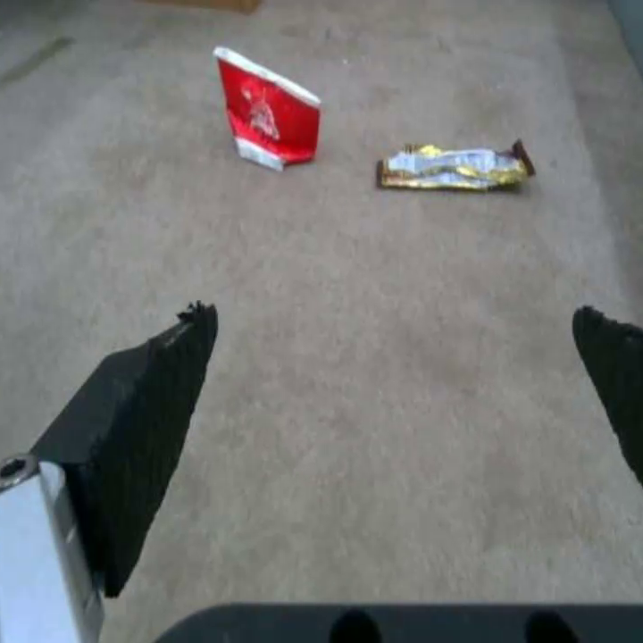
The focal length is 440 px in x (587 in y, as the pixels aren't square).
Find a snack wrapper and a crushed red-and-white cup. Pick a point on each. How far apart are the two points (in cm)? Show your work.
Snack wrapper: pixel (453, 167), depth ≈ 57.3 cm
Crushed red-and-white cup: pixel (269, 112), depth ≈ 56.5 cm
Gap across the image ≈ 24.7 cm
Depth gap = 57.3 − 56.5 = 0.8 cm
Straight-line distance = √(gap across the image² + depth gap²) = √(24.7² + 0.8²) = 24.7 cm
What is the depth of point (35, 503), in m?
0.064
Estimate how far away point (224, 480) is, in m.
0.331
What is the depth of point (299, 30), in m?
0.894
